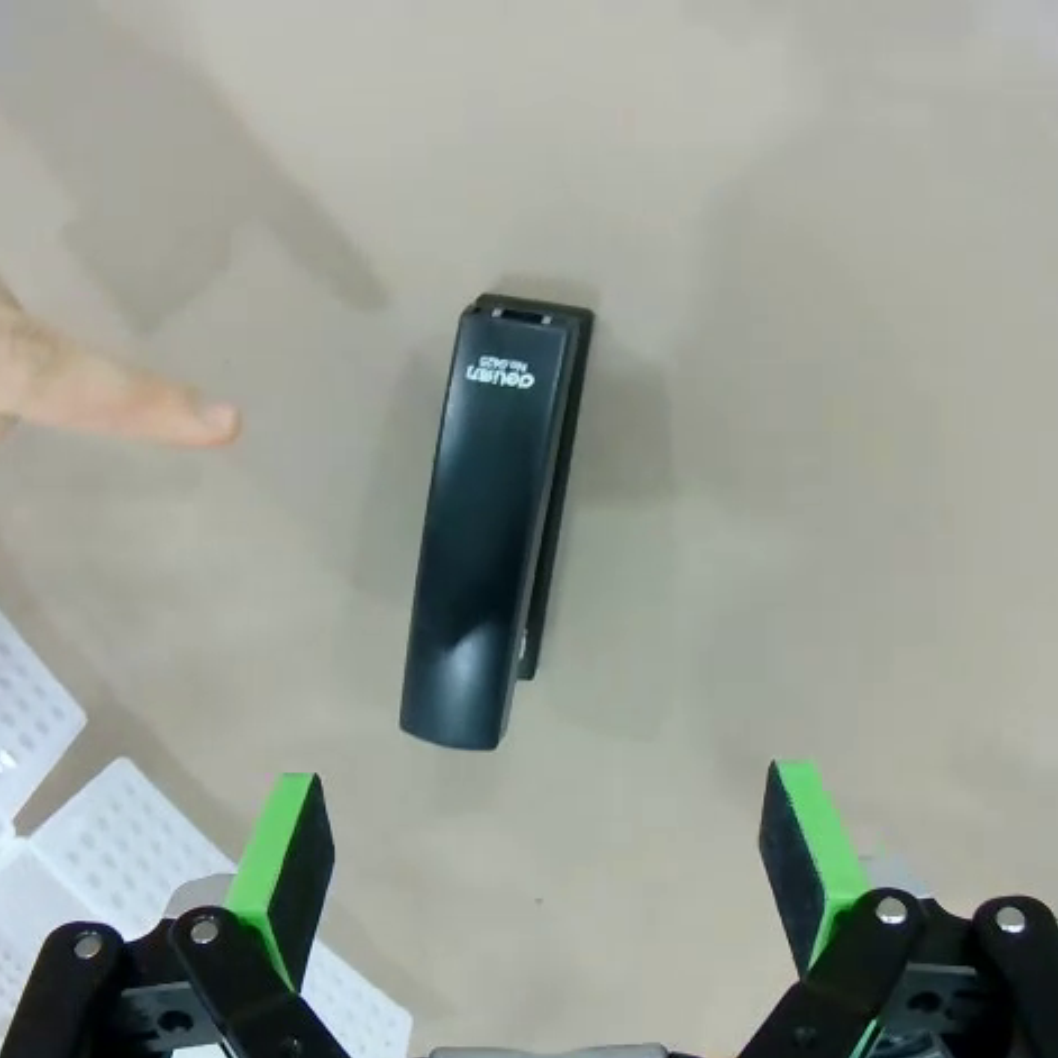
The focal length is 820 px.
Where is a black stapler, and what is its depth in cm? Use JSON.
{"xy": [517, 371], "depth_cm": 19.2}
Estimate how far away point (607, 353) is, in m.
0.22
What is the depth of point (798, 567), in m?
0.24
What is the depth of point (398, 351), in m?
0.23
